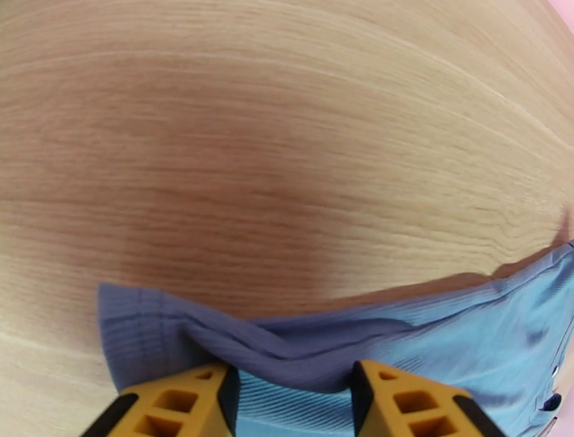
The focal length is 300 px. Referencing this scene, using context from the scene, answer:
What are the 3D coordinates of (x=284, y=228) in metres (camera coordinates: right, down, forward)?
(-0.002, 0.001, 0.097)

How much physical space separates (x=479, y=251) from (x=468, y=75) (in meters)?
0.09

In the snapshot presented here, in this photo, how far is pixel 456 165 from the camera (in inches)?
4.55

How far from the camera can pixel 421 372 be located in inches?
4.63

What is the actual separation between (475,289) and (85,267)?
166 mm

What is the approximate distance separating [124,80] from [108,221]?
45 mm

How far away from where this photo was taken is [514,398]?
0.16 m

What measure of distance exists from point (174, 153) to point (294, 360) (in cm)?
7.7

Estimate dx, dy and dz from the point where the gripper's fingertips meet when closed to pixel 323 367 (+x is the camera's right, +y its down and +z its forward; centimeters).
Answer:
(0.9, 0.0, 0.4)

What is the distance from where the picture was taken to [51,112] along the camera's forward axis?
69 millimetres

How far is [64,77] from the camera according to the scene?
68 mm

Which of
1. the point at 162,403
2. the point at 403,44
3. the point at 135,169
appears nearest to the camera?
the point at 162,403

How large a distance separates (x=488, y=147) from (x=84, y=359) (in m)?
0.20

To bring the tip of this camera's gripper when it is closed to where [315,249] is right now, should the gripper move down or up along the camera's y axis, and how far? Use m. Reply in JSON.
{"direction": "up", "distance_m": 0.040}

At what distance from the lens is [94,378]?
0.271ft

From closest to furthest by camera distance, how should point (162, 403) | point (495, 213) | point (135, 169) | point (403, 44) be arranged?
point (162, 403) → point (135, 169) → point (403, 44) → point (495, 213)

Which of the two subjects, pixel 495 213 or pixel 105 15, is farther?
pixel 495 213

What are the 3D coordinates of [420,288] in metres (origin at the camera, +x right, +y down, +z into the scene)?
(0.055, 0.027, 0.117)

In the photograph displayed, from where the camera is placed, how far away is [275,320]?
0.10 m

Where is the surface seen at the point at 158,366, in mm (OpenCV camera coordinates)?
(-43, 46, 82)

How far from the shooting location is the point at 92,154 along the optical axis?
0.08m

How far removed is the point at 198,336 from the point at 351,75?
0.10 metres

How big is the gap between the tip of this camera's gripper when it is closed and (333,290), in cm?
3.2

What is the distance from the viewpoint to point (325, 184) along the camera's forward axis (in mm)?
99

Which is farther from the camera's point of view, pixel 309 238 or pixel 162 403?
pixel 309 238

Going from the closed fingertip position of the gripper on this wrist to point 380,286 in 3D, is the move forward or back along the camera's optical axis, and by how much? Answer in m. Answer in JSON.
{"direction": "forward", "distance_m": 0.020}

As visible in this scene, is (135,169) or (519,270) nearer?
(135,169)
